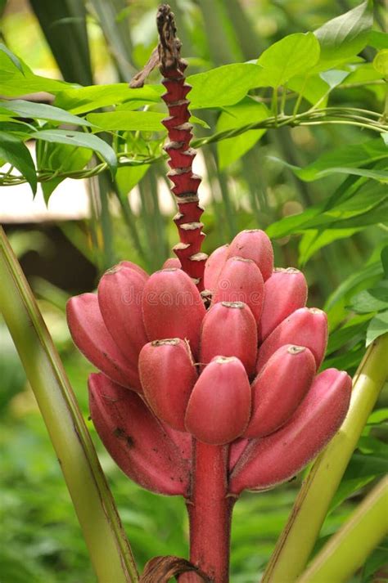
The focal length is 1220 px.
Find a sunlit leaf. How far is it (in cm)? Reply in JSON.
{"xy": [106, 96], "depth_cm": 72.5}
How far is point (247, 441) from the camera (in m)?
0.702
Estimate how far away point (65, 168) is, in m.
0.809
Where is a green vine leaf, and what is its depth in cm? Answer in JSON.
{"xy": [80, 143], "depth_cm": 65.2}
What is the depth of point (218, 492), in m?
0.693
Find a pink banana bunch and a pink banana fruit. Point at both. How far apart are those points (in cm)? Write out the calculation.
Pink banana bunch: pixel (209, 368), depth ≈ 64.3 cm
Pink banana fruit: pixel (295, 436), depth ≈ 67.8 cm
Gap across the image ≈ 6.2 cm
Depth gap = 67.8 - 64.3 = 3.5 cm
Total distance = √(gap across the image² + depth gap²) = √(6.2² + 3.5²) = 7.1 cm
